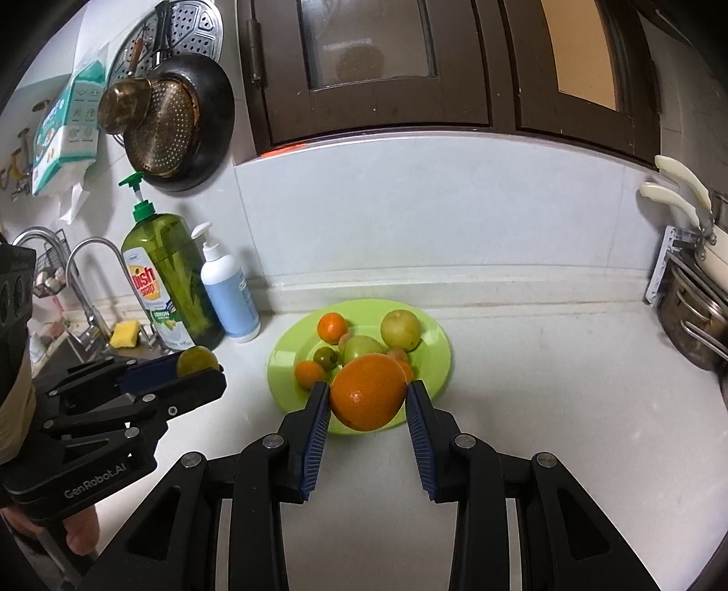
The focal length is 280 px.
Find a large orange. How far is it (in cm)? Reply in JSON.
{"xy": [367, 392], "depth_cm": 10.8}
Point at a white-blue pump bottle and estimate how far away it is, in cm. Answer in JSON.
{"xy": [230, 295], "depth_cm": 35.3}
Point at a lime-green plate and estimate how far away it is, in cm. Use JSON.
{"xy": [291, 353], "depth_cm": 35.2}
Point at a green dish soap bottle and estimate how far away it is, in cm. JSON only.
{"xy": [171, 277], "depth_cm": 31.0}
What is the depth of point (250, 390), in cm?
32.5
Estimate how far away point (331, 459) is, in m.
0.242
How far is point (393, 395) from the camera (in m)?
0.110
